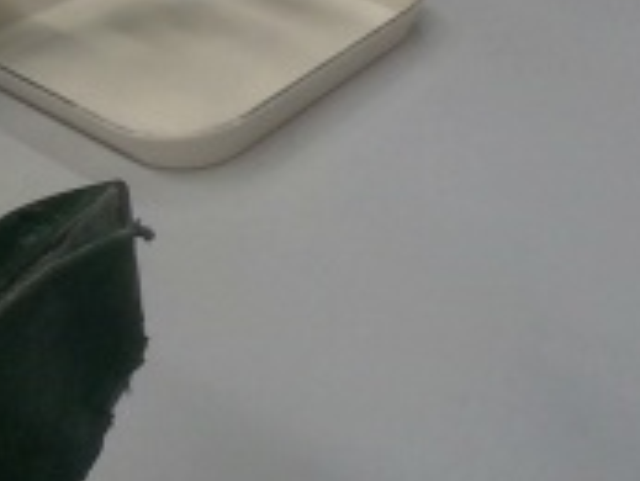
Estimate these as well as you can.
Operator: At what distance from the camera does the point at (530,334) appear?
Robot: The depth is 0.212 m.
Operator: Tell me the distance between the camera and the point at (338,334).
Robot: Somewhere near 0.218 m.
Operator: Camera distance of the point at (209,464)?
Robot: The point at (209,464) sits about 0.194 m away.
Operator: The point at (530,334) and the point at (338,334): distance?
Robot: Estimated: 0.051 m.
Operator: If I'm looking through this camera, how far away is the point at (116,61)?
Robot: Approximately 0.322 m.
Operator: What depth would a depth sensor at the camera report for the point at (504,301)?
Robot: 0.222 m from the camera.
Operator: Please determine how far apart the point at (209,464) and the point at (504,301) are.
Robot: Straight line: 0.088 m.
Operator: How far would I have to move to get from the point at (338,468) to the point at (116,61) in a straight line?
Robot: Estimated: 0.198 m.
